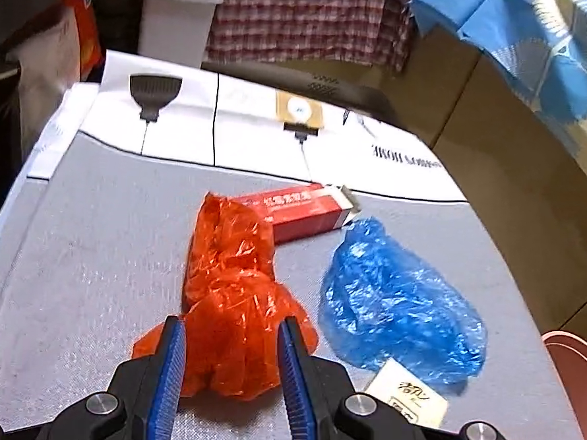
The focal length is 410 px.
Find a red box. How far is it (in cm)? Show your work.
Position in the image: (299, 209)
Endpoints: (289, 186), (302, 238)
Size in the image = √((302 − 289)² + (238 − 186)²) = 54 px
Real size ≈ 4.3 cm
Depth = focal length × real size / size in the image = 410 × 4.3 / 54 = 32.6 cm
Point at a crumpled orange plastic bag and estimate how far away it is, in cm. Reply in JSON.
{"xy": [233, 283], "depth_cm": 18.9}
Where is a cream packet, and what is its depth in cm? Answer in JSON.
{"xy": [407, 390], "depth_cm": 21.3}
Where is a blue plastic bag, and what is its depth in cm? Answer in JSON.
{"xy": [396, 303], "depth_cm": 26.1}
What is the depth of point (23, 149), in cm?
51.6
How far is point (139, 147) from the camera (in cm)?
36.3
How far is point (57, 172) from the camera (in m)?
0.290
